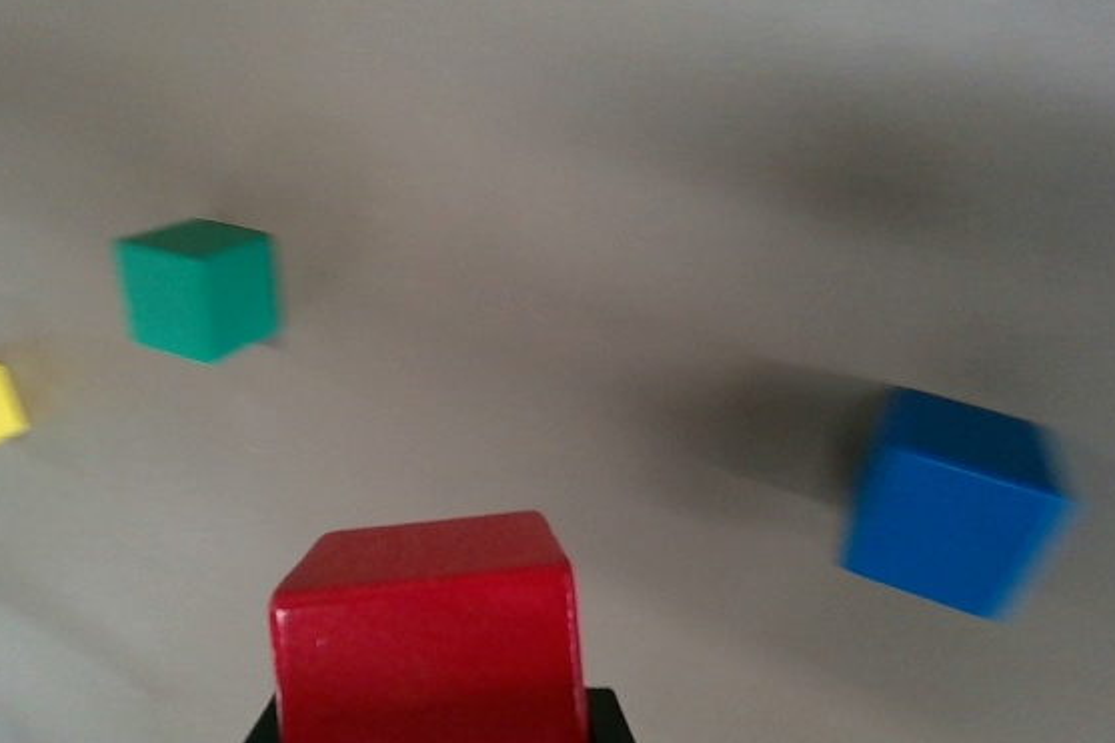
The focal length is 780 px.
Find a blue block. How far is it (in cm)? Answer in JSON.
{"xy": [951, 501], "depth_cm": 23.1}
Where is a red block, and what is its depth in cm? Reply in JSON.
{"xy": [427, 687], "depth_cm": 13.1}
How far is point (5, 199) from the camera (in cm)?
42.9
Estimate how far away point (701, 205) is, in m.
0.271
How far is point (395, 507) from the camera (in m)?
0.402
